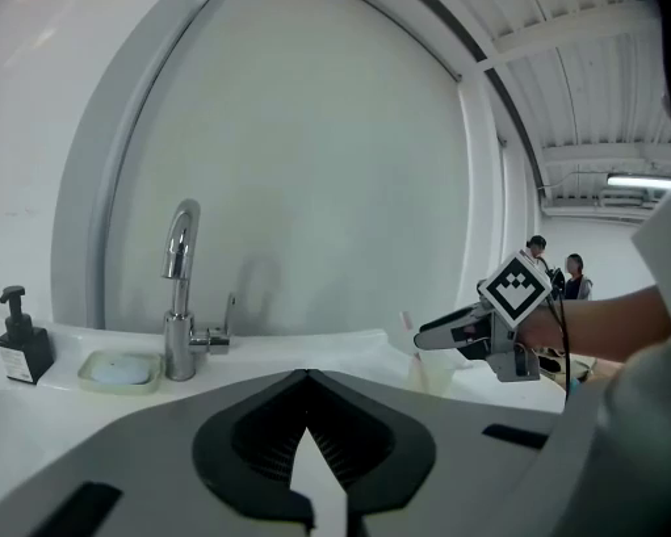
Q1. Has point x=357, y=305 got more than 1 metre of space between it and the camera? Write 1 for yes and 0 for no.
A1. 0

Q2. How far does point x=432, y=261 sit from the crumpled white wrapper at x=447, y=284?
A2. Not visible

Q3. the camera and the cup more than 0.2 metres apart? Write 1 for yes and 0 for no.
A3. 1

